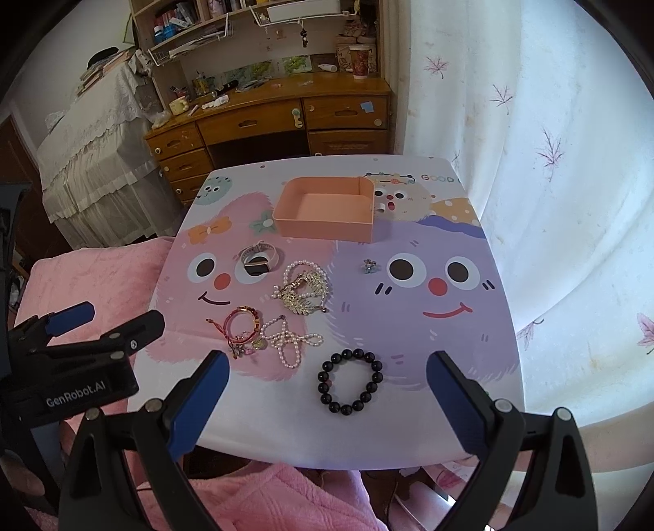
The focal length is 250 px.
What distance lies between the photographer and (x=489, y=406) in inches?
2.66

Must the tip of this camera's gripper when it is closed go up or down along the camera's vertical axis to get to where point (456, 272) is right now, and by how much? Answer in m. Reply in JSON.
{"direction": "up", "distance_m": 0.052}

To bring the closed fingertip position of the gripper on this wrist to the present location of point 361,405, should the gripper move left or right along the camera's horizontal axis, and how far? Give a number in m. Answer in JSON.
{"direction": "right", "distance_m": 0.042}

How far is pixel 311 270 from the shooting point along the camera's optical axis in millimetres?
414

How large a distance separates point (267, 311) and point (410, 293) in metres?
0.226

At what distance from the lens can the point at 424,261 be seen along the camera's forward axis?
1.325 ft

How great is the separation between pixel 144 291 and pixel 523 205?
92.7 centimetres

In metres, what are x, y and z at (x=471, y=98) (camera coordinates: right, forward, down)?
(0.276, 0.325, -0.352)

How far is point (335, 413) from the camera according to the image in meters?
0.298

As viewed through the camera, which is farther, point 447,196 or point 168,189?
point 168,189

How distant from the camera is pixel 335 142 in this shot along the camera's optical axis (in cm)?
95.8

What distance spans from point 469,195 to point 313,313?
1.416 ft

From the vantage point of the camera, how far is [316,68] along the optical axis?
100.9cm

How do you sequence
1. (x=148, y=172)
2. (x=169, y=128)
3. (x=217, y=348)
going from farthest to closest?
(x=148, y=172) → (x=169, y=128) → (x=217, y=348)

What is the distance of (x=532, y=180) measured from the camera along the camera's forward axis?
24.0 cm

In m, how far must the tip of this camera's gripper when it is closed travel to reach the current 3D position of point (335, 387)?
0.215

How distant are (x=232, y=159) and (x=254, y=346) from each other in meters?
1.189

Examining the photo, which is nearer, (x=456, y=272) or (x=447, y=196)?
(x=456, y=272)

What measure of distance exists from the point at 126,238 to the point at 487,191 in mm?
1981

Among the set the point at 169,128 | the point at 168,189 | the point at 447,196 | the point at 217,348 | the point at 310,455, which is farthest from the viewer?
the point at 168,189

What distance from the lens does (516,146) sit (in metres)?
0.253

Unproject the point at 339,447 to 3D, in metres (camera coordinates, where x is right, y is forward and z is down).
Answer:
(0.015, 0.274, 0.215)

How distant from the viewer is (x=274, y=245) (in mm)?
452

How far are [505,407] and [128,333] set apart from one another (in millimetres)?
181

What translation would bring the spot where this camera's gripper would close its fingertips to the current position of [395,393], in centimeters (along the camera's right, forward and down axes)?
(8.8, 17.4, 11.3)

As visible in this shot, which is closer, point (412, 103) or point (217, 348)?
point (217, 348)

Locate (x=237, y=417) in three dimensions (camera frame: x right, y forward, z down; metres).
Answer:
(-0.129, 0.302, 0.193)
